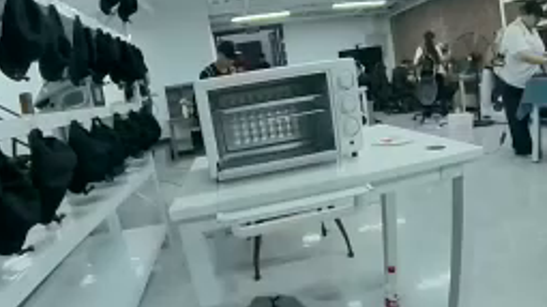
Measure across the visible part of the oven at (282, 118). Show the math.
True size: about 42.8 cm
Edge pixels: (201, 132), (362, 105)
Apparent size = sqrt((362 - 201)^2 + (132 - 105)^2) = 163 px
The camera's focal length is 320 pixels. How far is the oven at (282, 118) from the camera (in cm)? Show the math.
Depth = focal length * true size / apparent size = 320 * 42.8 / 163 = 84.0 cm
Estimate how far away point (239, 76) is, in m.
0.801
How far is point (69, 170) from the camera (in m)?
0.840
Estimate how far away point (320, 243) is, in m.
1.967
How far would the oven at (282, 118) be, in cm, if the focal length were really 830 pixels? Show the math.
Depth = focal length * true size / apparent size = 830 * 42.8 / 163 = 217.9 cm
